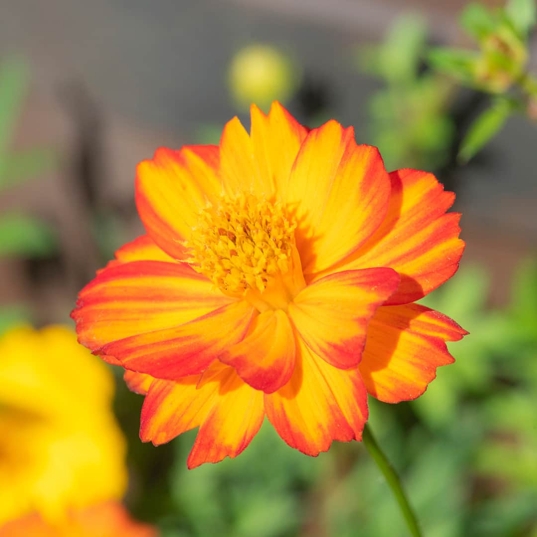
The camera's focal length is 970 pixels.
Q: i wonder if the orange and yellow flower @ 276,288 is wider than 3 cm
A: yes
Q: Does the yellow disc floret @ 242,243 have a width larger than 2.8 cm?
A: no
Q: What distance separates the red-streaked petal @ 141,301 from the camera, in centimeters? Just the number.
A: 13.5
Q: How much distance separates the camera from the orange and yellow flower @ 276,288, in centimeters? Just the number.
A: 13.5
